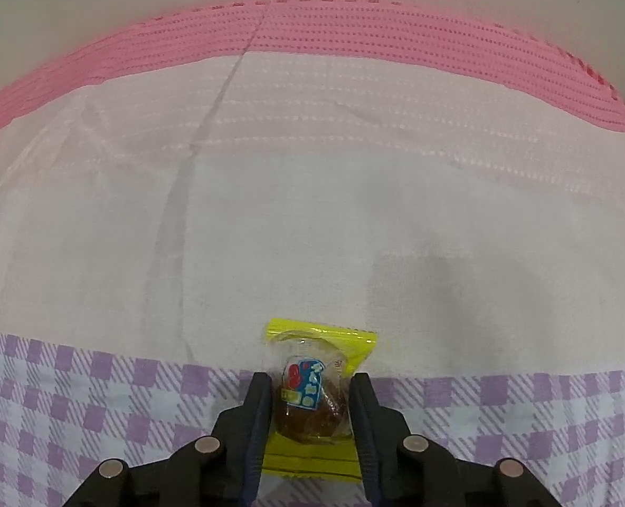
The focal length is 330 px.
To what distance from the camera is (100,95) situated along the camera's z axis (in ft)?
0.750

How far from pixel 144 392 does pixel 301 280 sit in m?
0.085

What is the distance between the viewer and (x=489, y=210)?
16.0 cm

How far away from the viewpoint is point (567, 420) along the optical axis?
104 mm

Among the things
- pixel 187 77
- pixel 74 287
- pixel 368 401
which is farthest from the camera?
pixel 187 77

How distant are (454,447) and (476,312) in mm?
61

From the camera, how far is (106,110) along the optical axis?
214mm

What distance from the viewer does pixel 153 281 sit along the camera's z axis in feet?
0.458

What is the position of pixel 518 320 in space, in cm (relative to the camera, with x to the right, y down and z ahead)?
(9.8, 2.9, 13.0)

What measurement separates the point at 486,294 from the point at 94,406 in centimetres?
19.0

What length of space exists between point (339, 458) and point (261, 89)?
8.88 inches

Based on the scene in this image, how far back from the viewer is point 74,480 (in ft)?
0.301

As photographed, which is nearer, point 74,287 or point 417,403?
point 417,403

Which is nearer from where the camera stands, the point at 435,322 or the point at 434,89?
the point at 435,322

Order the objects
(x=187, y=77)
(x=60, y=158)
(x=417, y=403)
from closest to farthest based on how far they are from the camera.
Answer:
(x=417, y=403) < (x=60, y=158) < (x=187, y=77)

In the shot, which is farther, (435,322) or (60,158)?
(60,158)

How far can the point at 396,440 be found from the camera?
0.246 ft

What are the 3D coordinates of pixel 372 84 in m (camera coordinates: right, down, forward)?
(0.044, -0.127, 0.214)

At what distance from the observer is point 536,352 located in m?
0.122

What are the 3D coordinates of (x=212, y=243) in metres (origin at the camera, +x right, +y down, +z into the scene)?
(-0.047, -0.006, 0.149)

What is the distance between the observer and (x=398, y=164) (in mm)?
173

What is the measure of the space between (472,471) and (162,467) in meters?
0.083

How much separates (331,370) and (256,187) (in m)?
0.100
